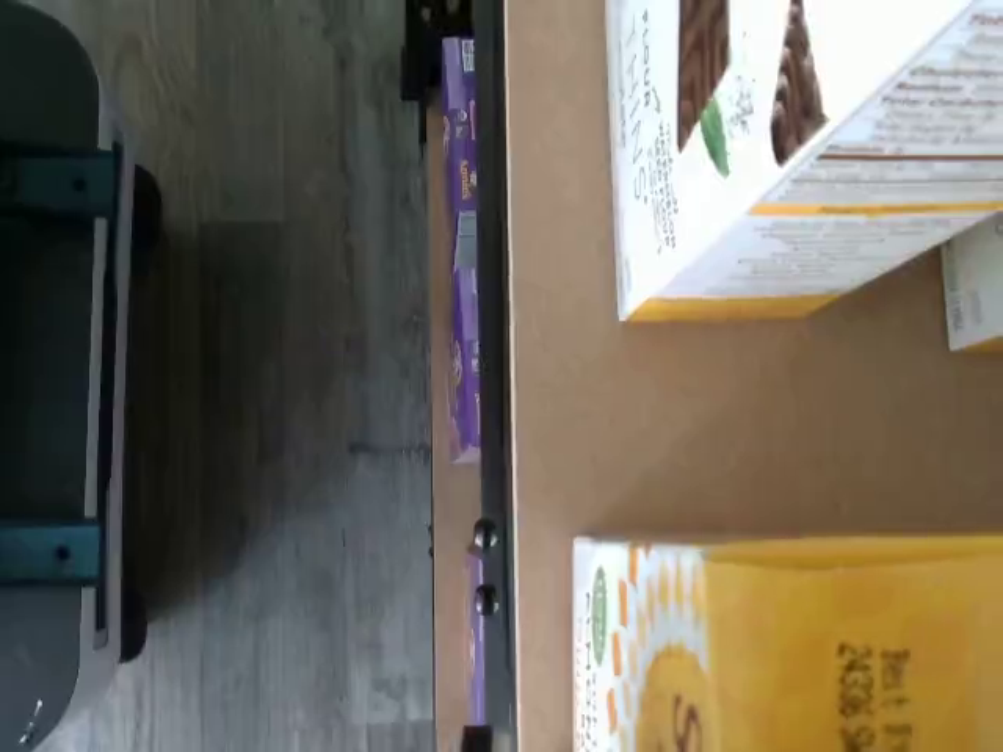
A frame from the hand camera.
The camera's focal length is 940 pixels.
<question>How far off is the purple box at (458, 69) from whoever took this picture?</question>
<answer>75 centimetres</answer>
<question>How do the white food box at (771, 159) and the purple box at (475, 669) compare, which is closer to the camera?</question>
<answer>the white food box</answer>
